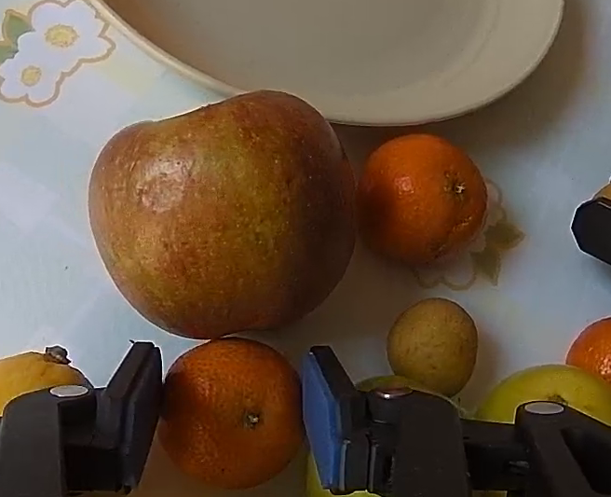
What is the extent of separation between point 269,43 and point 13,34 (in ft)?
0.284

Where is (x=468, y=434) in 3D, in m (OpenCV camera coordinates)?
(0.026, 0.030, 0.106)

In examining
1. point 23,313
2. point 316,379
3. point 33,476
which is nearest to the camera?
point 33,476

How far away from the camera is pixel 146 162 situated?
0.487 ft

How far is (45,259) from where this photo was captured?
0.190 meters

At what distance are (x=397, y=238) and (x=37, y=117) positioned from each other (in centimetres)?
11.5

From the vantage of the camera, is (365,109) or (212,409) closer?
(212,409)

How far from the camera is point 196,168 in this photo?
146 mm

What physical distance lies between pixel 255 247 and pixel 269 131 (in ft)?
0.084

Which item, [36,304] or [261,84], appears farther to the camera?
[261,84]

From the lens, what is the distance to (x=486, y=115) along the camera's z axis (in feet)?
0.806

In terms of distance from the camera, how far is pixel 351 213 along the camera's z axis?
16.8cm

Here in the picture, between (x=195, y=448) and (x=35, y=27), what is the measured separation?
0.487ft

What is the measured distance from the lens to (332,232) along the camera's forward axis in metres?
0.160

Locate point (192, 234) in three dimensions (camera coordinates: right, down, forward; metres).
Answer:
(-0.024, -0.003, 0.147)

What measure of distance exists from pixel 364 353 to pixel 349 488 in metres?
0.093

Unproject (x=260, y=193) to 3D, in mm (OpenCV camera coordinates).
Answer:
(-10, -12, 148)

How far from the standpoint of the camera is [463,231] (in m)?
0.198

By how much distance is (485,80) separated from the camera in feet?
0.745

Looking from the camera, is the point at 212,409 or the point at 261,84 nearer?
the point at 212,409

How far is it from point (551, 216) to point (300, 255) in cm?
12.3

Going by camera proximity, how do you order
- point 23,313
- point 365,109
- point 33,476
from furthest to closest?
point 365,109, point 23,313, point 33,476

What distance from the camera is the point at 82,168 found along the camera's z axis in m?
0.201
